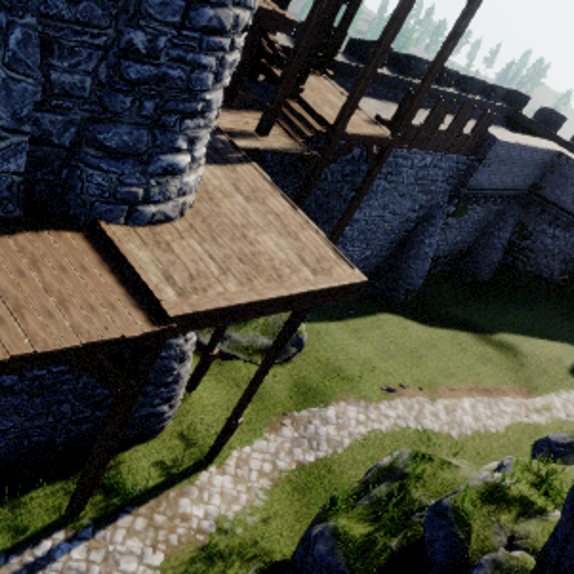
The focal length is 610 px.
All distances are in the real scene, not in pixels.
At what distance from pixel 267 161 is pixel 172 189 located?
21.7ft

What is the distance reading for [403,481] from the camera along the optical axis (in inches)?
494

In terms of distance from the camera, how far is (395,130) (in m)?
20.0

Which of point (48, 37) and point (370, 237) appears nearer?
point (48, 37)

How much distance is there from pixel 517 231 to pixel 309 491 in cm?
2581

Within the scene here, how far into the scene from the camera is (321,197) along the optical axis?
22194mm

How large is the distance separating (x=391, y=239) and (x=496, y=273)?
1161cm

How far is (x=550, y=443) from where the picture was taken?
15038mm

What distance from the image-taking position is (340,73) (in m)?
23.8

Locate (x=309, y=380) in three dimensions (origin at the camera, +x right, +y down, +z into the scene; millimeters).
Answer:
(830, 3150, 20129)

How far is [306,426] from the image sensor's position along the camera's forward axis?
17713mm

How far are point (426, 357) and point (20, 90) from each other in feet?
66.1

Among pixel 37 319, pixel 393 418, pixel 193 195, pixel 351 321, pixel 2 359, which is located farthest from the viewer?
pixel 351 321

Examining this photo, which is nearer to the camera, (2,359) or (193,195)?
(2,359)

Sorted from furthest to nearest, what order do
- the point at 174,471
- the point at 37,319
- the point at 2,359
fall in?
the point at 174,471
the point at 37,319
the point at 2,359

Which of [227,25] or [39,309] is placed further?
[227,25]

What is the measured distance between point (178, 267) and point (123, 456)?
19.3ft

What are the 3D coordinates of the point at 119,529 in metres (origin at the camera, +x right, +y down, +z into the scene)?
(-3.41, 5.03, 12.68)

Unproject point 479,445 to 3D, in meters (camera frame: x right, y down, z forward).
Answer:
(6.64, 5.45, 20.00)

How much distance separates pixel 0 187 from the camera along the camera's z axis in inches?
375

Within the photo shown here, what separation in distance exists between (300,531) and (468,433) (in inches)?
330

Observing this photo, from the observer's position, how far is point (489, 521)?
9.94 meters

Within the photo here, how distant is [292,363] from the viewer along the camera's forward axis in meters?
20.8
